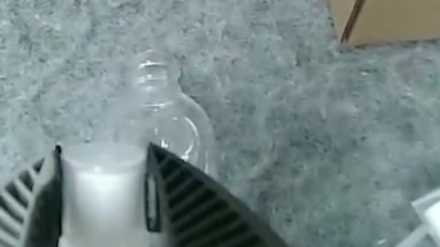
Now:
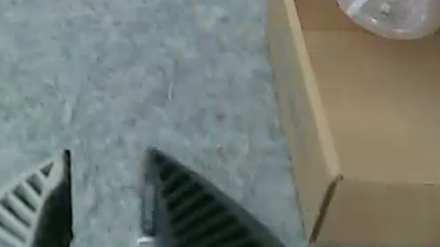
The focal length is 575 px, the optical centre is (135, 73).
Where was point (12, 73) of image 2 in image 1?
out of view
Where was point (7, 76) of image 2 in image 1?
out of view
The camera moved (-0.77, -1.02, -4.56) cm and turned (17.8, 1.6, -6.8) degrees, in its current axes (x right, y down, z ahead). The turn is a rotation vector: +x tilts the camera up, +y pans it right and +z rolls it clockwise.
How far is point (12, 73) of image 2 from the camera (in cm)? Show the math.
Same point in image 1: out of view, so can't triangulate
Estimated depth ≈ 36.4 cm
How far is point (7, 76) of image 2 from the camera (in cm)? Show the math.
Same point in image 1: out of view, so can't triangulate
Estimated depth ≈ 36.2 cm
